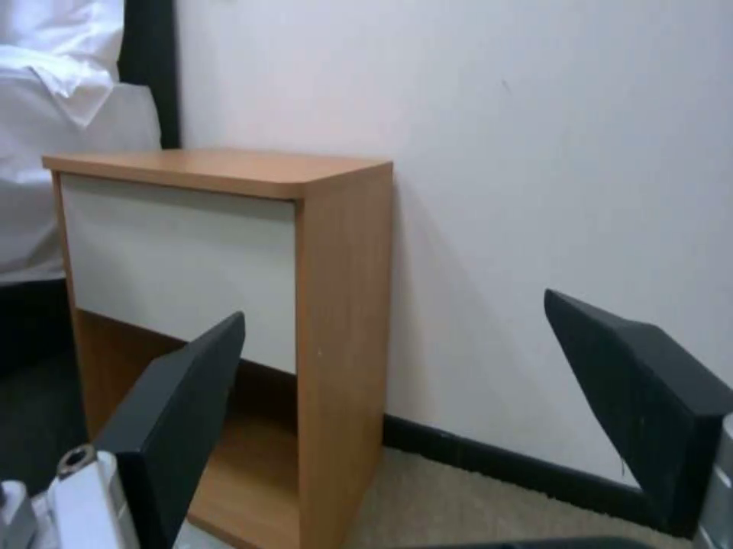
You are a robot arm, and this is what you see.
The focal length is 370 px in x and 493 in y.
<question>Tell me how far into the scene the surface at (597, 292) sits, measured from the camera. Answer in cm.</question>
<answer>That's 60.3 cm.</answer>
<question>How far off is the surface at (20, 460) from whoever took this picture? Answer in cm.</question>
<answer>Close to 61.0 cm.</answer>
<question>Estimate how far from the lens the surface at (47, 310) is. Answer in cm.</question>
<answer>I'd estimate 59.3 cm.</answer>
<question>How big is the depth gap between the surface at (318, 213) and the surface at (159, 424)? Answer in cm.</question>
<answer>Close to 32.7 cm.</answer>
